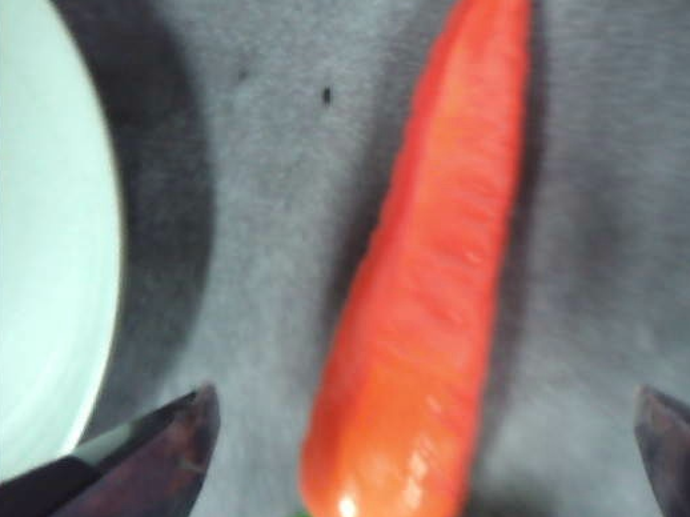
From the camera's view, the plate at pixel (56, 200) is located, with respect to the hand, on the left.
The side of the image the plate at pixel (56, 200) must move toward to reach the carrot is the right.
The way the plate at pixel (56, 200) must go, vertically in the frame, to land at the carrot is down.
